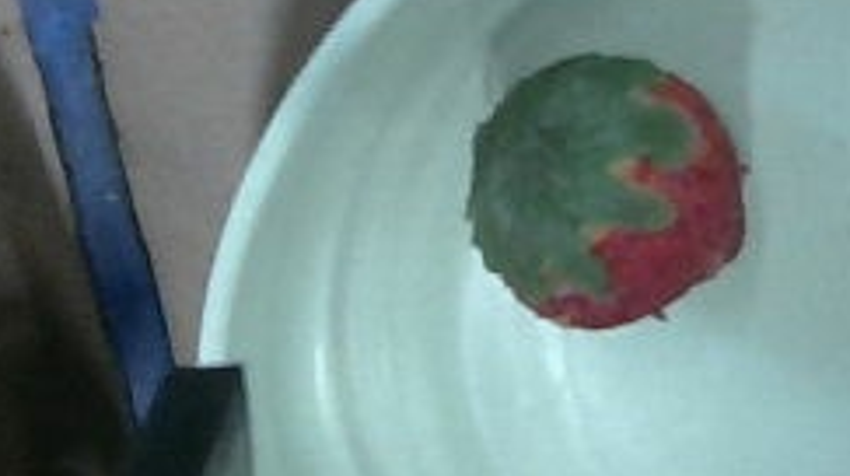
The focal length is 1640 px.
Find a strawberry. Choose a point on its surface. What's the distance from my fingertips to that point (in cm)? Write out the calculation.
Where the fingertips would meet: at (628, 427), depth ≈ 15.9 cm
Strawberry: at (603, 194), depth ≈ 17.6 cm
Ahead = object depth - fingertip depth = 17.6 - 15.9 = 1.7 cm
Right of the fingertips ≈ -0.1 cm
Down from the fingertips ≈ -2.1 cm
Total distance = √(ahead² + right² + down²) = √(1.7² + (-0.1)² + (-2.1)²) = 2.7 cm
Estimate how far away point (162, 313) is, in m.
0.223
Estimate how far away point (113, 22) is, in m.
0.200
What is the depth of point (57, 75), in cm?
20.4
